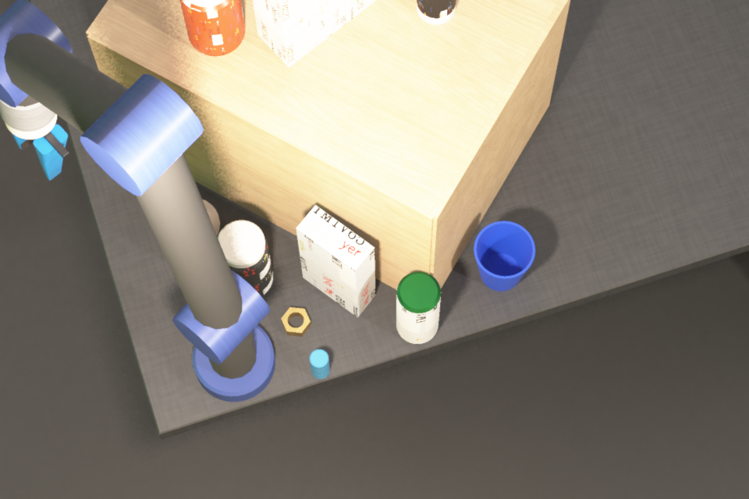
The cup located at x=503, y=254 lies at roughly 2.30 m from the camera.
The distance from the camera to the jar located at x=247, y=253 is 2.17 m.
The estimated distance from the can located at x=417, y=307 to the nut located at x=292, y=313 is 0.20 m.
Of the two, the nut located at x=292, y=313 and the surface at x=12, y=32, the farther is the nut located at x=292, y=313.
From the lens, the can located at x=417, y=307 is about 2.14 m away.
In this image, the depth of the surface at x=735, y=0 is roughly 2.43 m.
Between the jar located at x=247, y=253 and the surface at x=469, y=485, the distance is 1.00 m.
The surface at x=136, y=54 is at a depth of 2.07 m.
